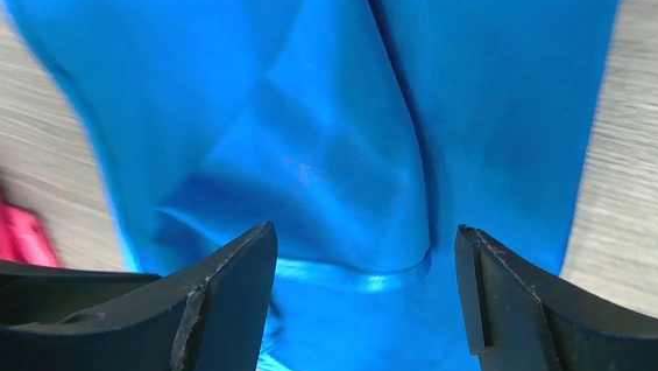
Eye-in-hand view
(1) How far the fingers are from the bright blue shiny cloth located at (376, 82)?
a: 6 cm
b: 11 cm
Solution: a
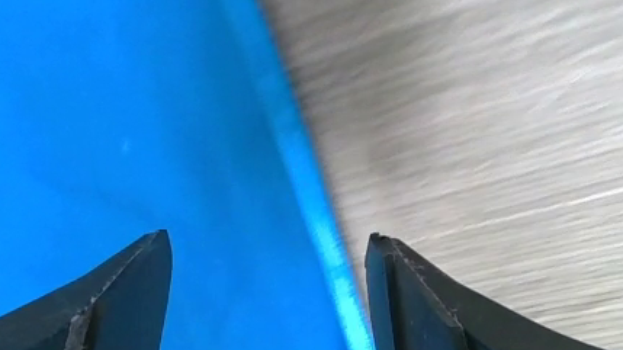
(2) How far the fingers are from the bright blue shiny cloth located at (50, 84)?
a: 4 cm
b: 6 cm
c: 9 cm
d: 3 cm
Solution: c
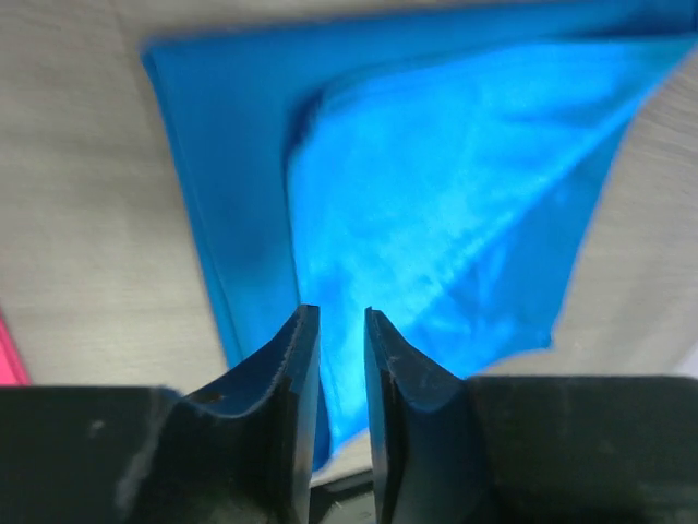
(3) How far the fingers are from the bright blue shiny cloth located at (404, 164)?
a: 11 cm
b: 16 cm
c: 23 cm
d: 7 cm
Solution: d
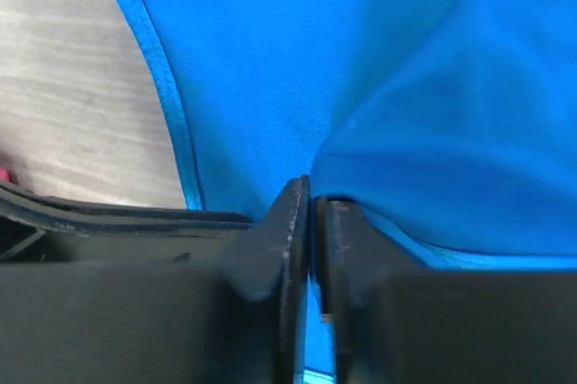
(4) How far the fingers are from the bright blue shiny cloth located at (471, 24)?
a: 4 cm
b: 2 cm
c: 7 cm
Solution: c
